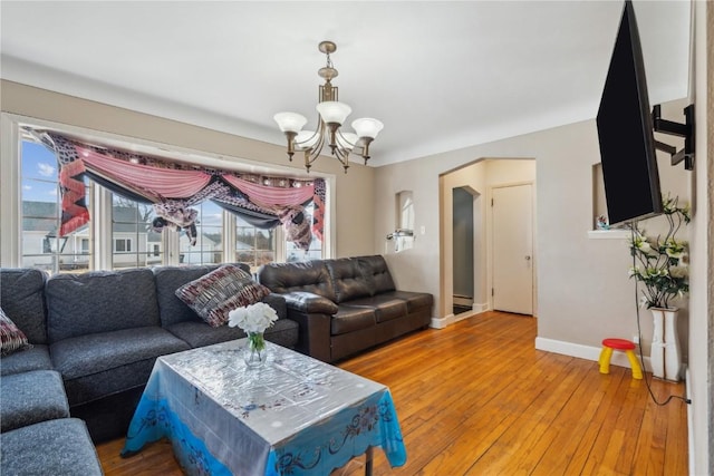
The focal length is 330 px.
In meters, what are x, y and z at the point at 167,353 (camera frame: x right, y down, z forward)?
(-1.23, 0.75, 2.13)

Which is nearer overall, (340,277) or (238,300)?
(238,300)

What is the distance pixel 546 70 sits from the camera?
2.56 m

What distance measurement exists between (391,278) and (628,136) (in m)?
3.67

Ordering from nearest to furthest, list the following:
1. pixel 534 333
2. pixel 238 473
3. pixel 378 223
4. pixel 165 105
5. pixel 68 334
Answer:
1. pixel 238 473
2. pixel 68 334
3. pixel 165 105
4. pixel 534 333
5. pixel 378 223

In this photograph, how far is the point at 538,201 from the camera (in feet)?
11.7

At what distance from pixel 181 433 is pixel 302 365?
2.14 feet

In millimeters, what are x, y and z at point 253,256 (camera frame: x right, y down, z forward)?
(-1247, 229, 3973)

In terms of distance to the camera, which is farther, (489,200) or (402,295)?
(489,200)

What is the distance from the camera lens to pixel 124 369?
6.46ft

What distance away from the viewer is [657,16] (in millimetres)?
1901

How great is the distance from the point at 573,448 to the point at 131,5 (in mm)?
3521

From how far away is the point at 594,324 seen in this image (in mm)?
3213

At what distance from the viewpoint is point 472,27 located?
201cm

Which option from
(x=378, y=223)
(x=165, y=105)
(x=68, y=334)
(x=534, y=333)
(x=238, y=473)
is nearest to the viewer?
(x=238, y=473)

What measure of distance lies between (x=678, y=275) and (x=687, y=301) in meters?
0.29

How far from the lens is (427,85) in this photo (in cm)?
275

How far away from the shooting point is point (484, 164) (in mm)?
5484

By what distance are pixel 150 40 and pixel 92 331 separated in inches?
80.4

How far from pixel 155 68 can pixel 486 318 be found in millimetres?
4945

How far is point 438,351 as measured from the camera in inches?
137

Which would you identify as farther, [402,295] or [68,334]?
[402,295]

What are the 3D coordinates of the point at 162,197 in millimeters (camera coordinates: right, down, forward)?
(-1837, -379, 3102)
